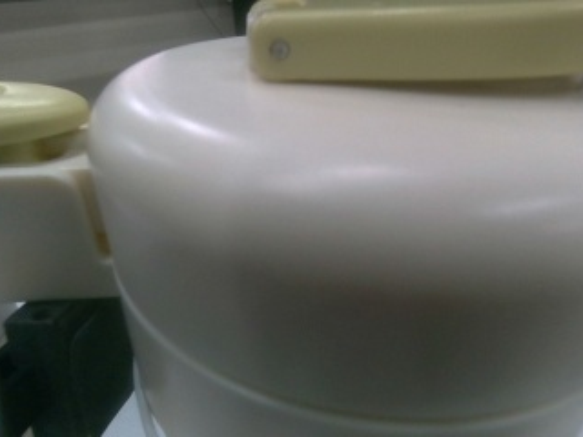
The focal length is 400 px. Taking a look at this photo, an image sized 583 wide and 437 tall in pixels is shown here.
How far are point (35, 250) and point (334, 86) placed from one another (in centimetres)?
5.4

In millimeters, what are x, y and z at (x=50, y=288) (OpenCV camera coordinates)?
(-41, 12, 68)

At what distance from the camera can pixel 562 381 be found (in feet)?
0.172

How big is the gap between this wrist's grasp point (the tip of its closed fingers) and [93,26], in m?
1.447

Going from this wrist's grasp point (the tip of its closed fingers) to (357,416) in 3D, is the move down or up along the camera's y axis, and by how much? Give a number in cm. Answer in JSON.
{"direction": "down", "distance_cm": 2.0}

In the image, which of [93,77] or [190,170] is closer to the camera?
[190,170]

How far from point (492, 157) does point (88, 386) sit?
7.1cm

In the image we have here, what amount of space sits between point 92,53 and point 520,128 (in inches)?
59.17

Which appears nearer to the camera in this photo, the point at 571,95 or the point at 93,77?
the point at 571,95

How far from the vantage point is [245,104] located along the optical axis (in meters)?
0.053

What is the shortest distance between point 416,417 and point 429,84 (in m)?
0.047

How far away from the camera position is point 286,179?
0.144 feet

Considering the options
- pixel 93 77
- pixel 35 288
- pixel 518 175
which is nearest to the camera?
pixel 518 175

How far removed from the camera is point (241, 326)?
0.164 ft

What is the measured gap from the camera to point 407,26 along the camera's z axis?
51mm

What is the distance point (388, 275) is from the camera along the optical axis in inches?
1.67

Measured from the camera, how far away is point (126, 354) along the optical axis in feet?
0.248

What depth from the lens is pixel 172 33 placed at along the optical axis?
1.378 m

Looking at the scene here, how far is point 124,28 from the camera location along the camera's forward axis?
4.276 ft

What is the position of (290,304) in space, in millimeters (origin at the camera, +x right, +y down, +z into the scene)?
(0, 10, 46)

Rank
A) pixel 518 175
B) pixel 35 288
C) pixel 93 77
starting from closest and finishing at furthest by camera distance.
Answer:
pixel 518 175, pixel 35 288, pixel 93 77

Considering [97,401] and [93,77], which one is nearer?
[97,401]

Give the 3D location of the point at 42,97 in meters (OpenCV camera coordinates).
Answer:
(-0.039, -0.019, 0.063)

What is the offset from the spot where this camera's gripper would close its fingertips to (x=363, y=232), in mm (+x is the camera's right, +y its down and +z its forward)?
(-5, -6, -71)

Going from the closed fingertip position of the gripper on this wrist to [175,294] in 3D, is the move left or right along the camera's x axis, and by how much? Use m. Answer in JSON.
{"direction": "left", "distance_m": 0.028}

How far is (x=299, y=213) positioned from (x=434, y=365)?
25mm

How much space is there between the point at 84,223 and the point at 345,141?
0.138ft
